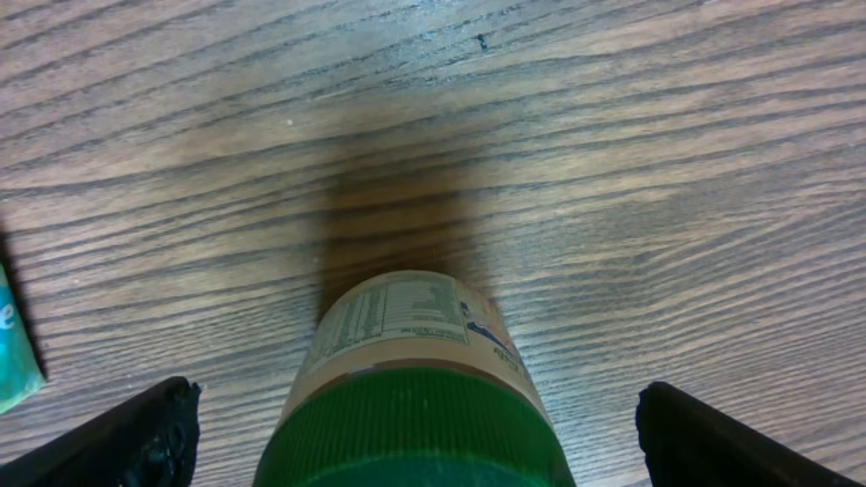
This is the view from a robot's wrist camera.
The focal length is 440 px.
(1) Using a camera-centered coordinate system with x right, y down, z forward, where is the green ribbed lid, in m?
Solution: (-0.003, 0.031, 0.073)
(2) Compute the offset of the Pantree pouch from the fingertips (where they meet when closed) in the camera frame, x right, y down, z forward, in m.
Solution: (-0.130, 0.010, 0.044)
